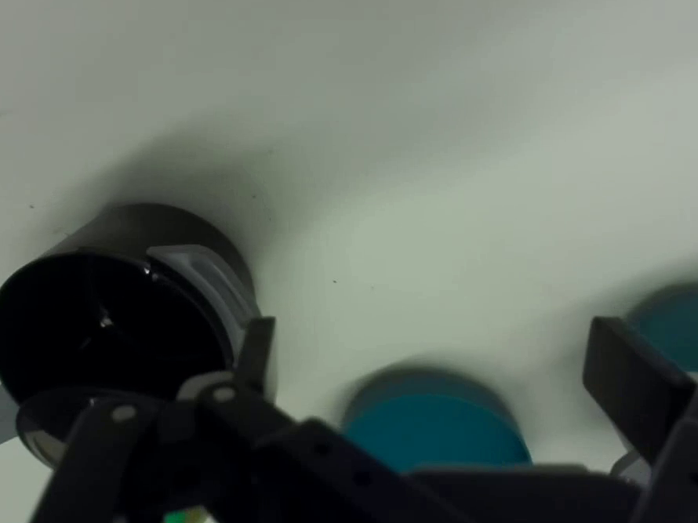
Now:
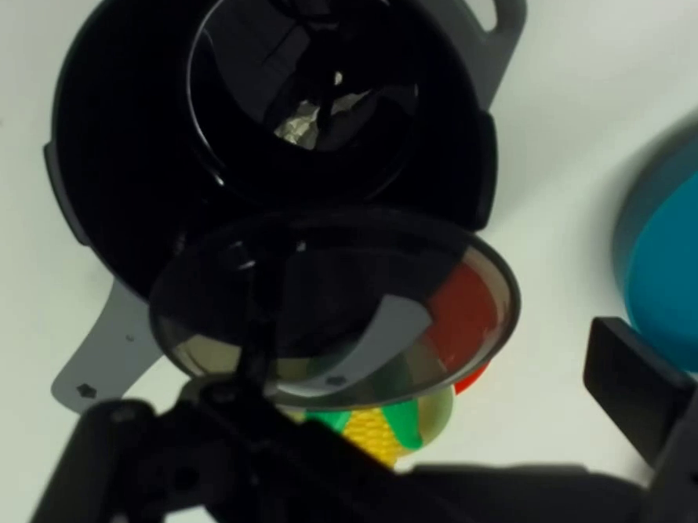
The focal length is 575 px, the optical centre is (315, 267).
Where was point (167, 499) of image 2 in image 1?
on the gripper
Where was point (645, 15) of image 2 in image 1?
[370, 307]
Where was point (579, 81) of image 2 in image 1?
[332, 329]
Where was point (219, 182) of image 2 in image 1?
[102, 325]
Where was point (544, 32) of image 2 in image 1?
[315, 298]
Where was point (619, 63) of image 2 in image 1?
[354, 327]
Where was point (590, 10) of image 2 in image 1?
[342, 295]
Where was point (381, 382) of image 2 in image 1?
hidden
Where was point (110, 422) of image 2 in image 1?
on the gripper
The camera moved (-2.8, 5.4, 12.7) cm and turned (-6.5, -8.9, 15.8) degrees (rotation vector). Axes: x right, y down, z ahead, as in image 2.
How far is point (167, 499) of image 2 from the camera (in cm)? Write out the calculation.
In image 1: it moves with the camera, so can't triangulate
Estimated depth ≈ 11.4 cm
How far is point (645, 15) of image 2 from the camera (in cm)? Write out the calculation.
In image 1: (370, 307)
Lens distortion: small
With the camera's turn undone = (370, 307) rotated by (6.5, 8.9, -15.8) degrees = (461, 213)
Parallax in y = 213 - 15 = 198 px
Pixels from centre = 213 - 267 = -54 px
Depth = (focal length × move down - pixels from centre × move ahead) / parallax = (575 × 5.4 - (-54) × 12.7) / 198 = (3105 - (-685.8)) / 198 = 3790.8 / 198 = 19.1 cm
